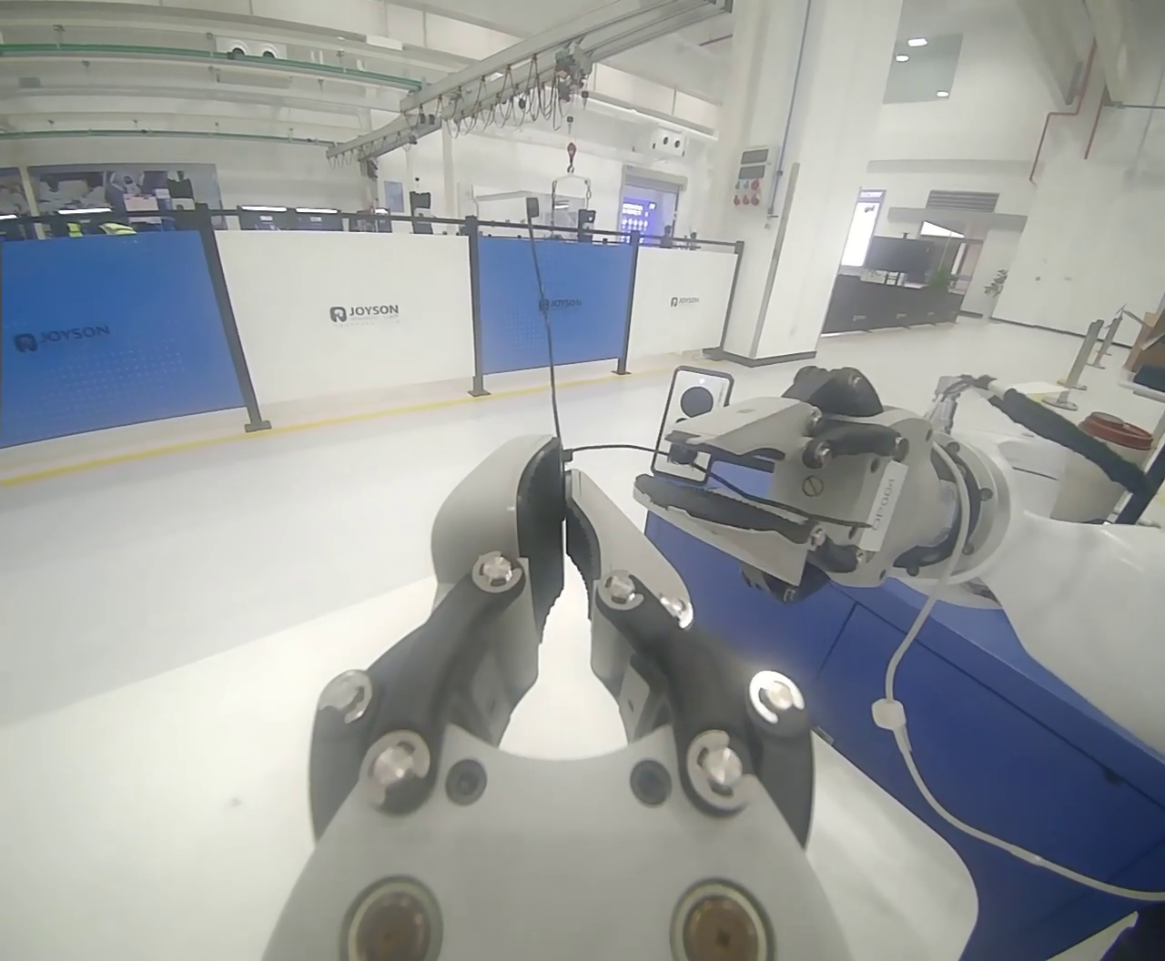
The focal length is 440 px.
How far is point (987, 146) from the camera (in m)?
4.704
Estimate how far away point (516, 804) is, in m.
0.064
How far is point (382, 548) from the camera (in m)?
1.712
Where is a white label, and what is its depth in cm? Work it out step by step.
Pixel: (871, 539)
Edges: (867, 550), (899, 462)
Size in pixels = √((899 − 867)² + (550 − 462)²) = 94 px
Physical size ≈ 4.5 cm
Depth = focal length × physical size / size in pixels = 440 × 4.5 / 94 = 21.1 cm
